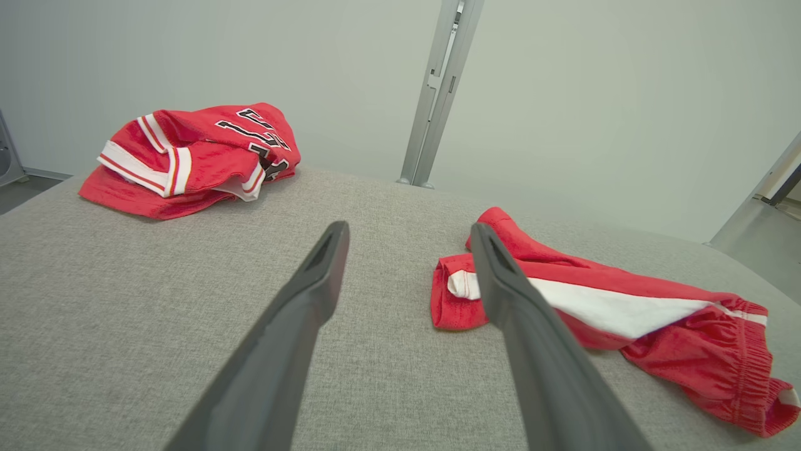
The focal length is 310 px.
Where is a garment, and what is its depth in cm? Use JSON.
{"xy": [184, 160], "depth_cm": 28.9}
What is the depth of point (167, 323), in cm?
19.5
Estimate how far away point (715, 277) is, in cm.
43.4
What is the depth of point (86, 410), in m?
0.147
